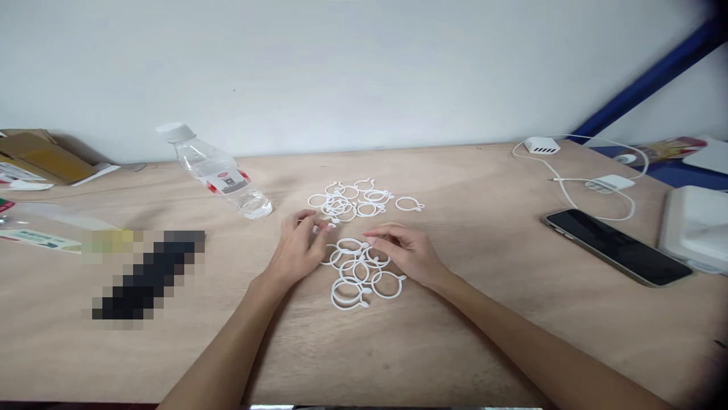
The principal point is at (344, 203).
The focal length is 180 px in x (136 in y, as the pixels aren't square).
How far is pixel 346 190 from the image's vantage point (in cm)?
40.4

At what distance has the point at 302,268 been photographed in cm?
22.9

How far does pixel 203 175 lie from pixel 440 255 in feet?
1.283

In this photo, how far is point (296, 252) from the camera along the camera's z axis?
23.4 centimetres

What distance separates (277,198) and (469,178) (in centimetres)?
44.9

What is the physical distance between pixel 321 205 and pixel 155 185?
48.4 centimetres

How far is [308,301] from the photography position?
248mm

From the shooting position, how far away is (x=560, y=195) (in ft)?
1.180

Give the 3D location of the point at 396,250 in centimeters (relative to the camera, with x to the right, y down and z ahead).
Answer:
(6.5, 7.8, 22.1)

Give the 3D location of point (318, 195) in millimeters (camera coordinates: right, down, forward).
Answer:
(-58, -23, 398)

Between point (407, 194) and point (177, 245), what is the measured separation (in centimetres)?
46.0

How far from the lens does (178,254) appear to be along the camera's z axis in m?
0.317

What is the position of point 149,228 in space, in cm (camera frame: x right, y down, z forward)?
(-42.2, 7.2, 38.1)

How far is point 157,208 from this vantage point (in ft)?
1.377

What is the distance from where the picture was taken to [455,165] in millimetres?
445

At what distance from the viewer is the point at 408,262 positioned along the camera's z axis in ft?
0.695

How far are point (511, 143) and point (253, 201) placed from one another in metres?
0.741
